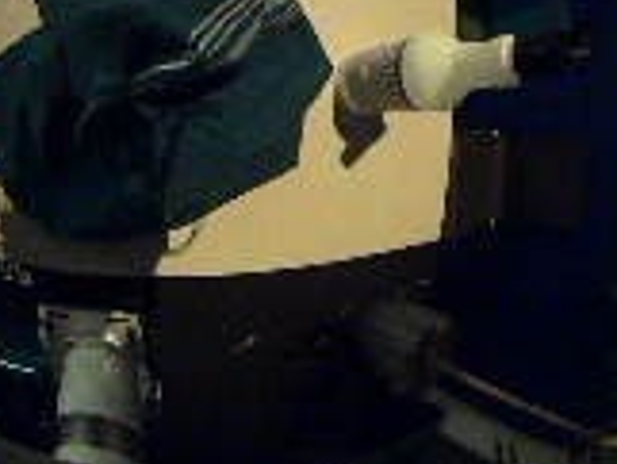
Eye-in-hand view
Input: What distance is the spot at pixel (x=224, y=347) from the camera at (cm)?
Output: Looking through the camera, the spot at pixel (x=224, y=347) is about 145.0cm away.
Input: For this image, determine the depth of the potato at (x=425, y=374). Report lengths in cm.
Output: The camera can't see the potato from here.
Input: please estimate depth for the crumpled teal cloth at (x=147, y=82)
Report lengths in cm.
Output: From the viewpoint of this photo, the crumpled teal cloth at (x=147, y=82) is 13.3cm away.
